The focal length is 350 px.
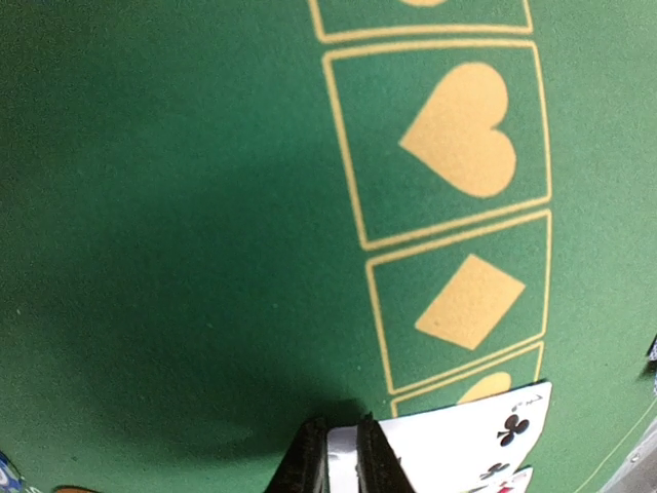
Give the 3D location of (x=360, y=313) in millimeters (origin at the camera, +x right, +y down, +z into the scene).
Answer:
(5, 14, 82)

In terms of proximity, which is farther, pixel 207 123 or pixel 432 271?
pixel 432 271

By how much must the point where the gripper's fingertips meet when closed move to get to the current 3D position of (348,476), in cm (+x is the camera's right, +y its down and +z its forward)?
(0.2, 1.9, 0.3)

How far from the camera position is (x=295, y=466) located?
6.6 centimetres

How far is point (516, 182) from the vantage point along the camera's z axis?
78 millimetres

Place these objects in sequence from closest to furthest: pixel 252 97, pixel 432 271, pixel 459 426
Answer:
pixel 252 97
pixel 432 271
pixel 459 426

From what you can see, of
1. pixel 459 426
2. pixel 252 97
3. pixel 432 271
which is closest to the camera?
pixel 252 97

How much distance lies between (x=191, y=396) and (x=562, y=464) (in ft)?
0.633

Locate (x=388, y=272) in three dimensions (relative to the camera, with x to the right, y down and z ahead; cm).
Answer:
(1.2, 0.4, 7.9)

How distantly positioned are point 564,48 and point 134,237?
0.384 ft

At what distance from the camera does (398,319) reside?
0.277 ft

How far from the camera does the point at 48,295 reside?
65 millimetres

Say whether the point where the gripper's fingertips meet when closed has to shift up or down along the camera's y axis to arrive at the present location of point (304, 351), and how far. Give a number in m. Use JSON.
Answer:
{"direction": "up", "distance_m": 0.029}

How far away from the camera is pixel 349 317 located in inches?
3.21

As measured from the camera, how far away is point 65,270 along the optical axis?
0.064 meters

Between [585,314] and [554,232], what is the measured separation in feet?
0.135

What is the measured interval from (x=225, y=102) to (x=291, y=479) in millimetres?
78

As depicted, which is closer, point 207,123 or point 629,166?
point 207,123

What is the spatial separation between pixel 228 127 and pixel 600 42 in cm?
10.7

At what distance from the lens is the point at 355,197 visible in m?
0.072

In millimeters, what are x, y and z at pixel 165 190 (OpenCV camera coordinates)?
(-35, -14, 64)

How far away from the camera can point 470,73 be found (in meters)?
0.067

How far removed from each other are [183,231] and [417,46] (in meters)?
0.063

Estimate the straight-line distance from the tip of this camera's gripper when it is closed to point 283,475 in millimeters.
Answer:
33

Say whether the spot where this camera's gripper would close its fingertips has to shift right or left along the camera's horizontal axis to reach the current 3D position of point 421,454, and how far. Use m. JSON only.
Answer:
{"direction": "right", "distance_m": 0.028}

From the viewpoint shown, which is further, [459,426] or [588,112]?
[459,426]

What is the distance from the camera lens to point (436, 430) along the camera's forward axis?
10.2cm
